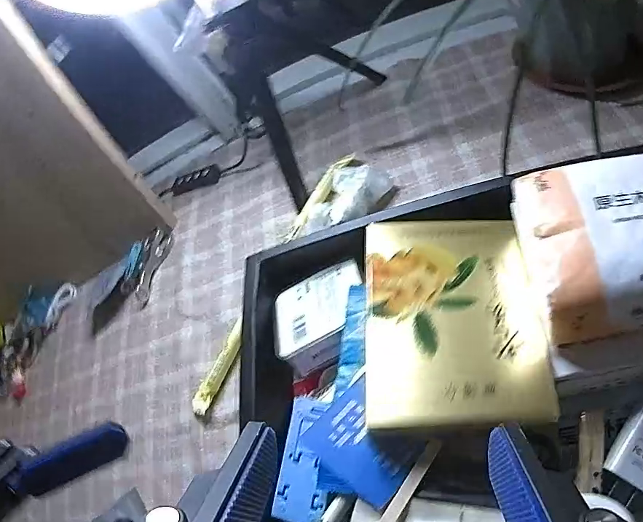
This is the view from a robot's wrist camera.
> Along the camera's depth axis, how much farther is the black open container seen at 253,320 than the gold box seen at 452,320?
79 mm
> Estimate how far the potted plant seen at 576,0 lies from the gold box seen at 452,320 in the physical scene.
248 mm
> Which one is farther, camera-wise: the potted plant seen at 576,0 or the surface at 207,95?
the surface at 207,95
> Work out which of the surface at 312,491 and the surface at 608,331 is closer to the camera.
the surface at 608,331
